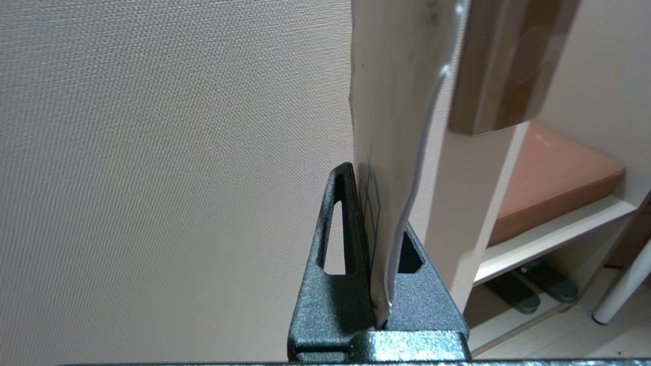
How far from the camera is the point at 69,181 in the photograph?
0.16 metres

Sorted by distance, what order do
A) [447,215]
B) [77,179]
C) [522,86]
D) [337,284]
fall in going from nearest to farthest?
[337,284] → [77,179] → [522,86] → [447,215]

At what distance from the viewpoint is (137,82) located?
15.0cm

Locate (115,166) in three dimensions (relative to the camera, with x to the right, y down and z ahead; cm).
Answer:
(-10.4, -1.0, 16.4)

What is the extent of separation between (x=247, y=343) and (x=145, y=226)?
0.15 meters

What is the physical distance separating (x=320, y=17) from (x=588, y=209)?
0.90m

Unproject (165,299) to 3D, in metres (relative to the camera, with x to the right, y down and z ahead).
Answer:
(-0.107, 0.075, 0.221)

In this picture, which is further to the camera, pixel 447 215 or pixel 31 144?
pixel 447 215

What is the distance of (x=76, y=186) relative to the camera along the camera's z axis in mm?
161

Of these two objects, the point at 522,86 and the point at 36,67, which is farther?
the point at 522,86

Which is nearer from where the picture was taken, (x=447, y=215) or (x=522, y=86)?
(x=522, y=86)

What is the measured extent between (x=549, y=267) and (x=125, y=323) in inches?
47.23

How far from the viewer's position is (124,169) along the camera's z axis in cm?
16.6

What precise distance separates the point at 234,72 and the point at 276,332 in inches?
8.93

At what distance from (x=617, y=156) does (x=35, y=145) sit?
42.46 inches

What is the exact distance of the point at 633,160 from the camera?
77.9 centimetres

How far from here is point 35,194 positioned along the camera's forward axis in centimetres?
15.5

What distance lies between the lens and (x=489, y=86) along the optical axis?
8.45 inches

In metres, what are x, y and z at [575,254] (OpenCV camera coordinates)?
(0.746, 0.202, 0.975)

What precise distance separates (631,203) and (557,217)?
22.1cm

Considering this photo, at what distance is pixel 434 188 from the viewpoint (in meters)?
0.28

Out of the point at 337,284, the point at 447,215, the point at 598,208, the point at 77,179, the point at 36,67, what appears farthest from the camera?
the point at 598,208

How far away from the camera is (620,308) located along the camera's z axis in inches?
41.01
